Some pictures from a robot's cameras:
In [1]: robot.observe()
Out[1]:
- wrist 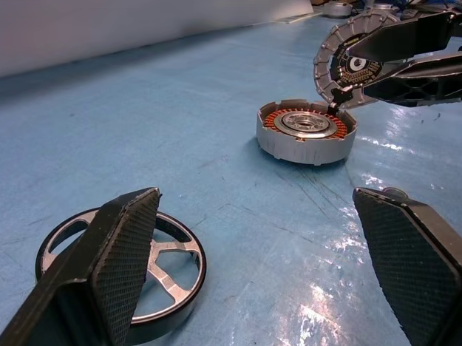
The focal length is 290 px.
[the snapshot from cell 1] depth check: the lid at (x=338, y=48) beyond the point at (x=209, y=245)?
Yes
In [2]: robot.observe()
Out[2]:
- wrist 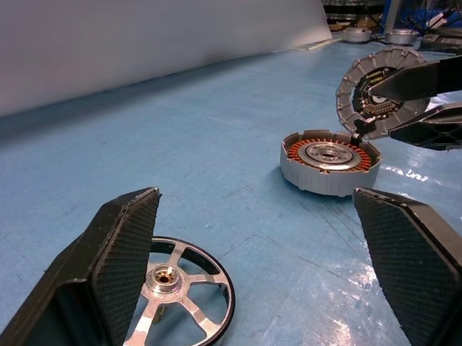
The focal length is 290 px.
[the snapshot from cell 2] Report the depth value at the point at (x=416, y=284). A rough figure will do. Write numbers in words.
Seven centimetres
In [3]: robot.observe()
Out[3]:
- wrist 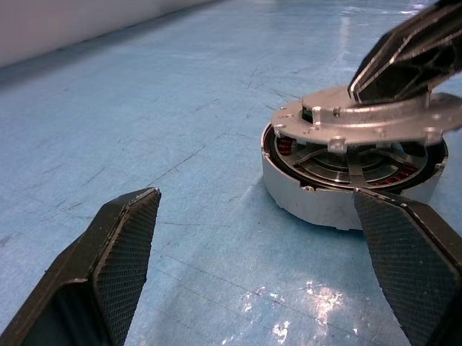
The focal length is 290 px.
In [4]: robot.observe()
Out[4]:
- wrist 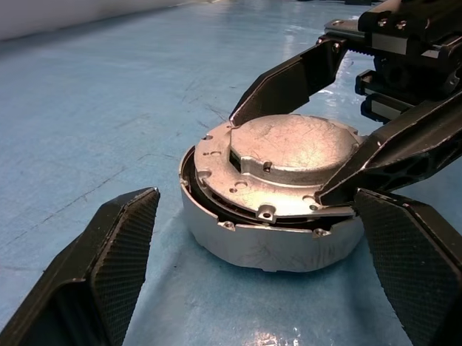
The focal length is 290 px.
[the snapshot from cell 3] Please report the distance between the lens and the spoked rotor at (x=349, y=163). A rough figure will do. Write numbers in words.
Fourteen centimetres
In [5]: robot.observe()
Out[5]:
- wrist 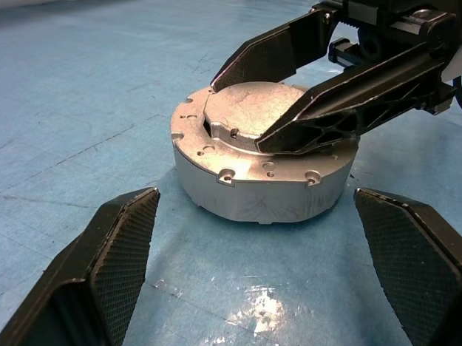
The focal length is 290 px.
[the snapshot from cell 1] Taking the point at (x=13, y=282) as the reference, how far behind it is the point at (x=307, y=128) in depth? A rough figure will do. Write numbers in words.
Ten centimetres
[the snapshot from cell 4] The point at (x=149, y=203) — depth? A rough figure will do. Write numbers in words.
Ten centimetres
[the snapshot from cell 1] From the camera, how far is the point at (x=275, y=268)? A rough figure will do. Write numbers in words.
Eighteen centimetres
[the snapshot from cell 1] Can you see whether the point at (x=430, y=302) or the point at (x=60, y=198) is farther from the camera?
The point at (x=60, y=198)
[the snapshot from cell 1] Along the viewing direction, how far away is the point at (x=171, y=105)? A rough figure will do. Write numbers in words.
Thirty-eight centimetres
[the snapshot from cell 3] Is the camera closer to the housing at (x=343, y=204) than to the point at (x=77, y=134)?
Yes
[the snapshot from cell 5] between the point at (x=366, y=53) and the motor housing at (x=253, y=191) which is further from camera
The point at (x=366, y=53)
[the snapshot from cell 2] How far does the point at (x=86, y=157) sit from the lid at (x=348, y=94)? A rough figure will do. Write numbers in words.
Thirty-one centimetres
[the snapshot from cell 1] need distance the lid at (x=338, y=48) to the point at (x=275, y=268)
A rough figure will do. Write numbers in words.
Twenty-three centimetres
